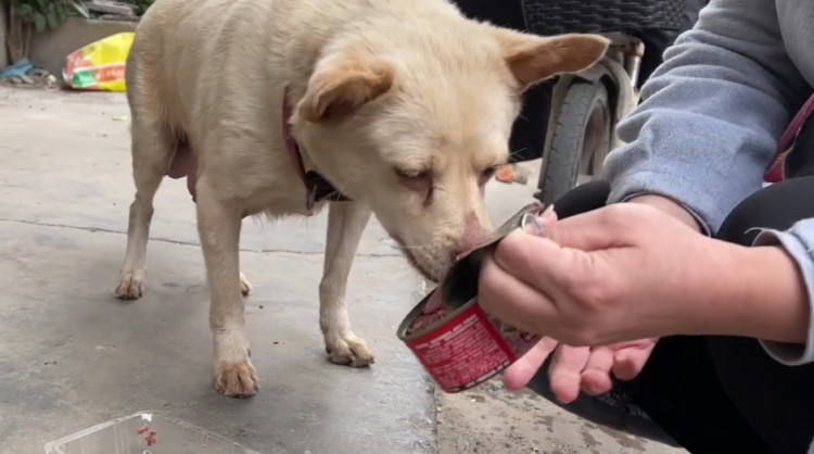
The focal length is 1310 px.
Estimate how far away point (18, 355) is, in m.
1.339
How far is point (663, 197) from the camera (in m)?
0.891
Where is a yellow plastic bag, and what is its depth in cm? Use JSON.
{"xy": [99, 64], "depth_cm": 353.0}
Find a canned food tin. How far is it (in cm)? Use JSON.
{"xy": [463, 323], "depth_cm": 79.7}
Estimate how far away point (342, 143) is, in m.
1.193
